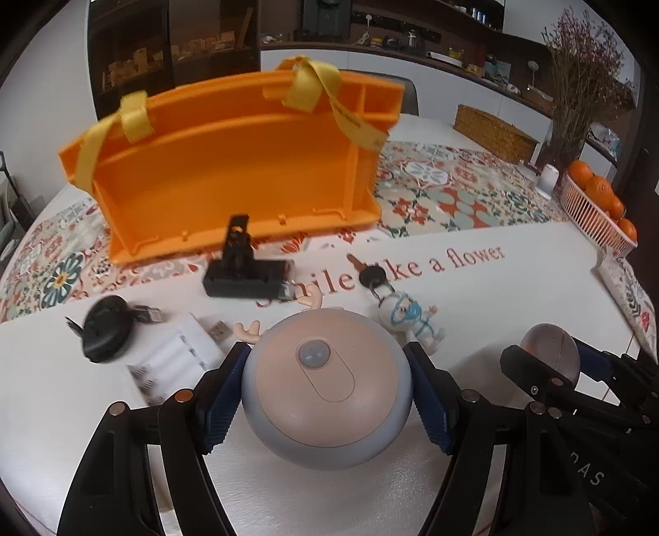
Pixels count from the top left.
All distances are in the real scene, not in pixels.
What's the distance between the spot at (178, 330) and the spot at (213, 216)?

I get 104 millimeters.

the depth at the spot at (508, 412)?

Its depth is about 62 millimeters.

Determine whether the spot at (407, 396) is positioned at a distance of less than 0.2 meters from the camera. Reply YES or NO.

YES

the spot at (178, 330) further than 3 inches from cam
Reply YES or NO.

YES

